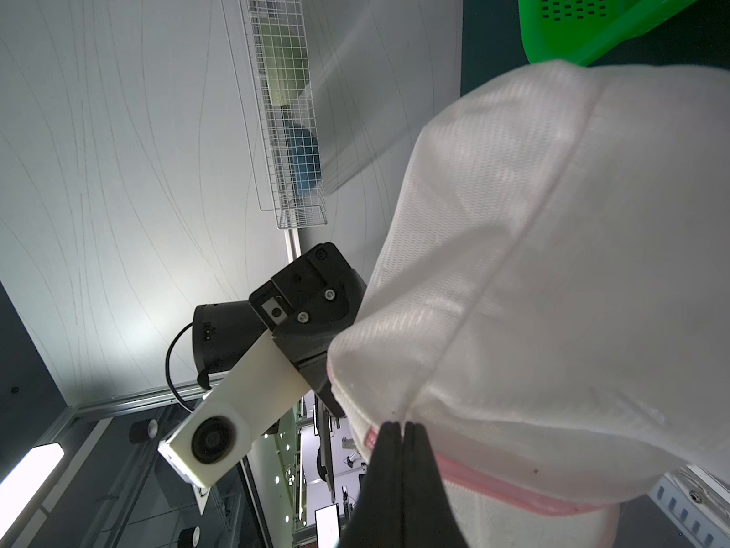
Prompt: please estimate depth for the spot at (159, 357)
I need it in m.
Response: 0.786 meters.

Prompt: Report the depth value at the spot at (64, 46). I need it in m.
Response: 0.554 meters.

Prompt: In this picture, how far from the camera is the spot at (187, 135)? I need it in m.
Response: 0.622 meters.

Prompt: Tell me the distance from the viewpoint to the spot at (208, 458). I need it in m.
Response: 0.167 meters.

Prompt: depth of the spot at (422, 44)
I need it in m.
Response: 0.613 meters.

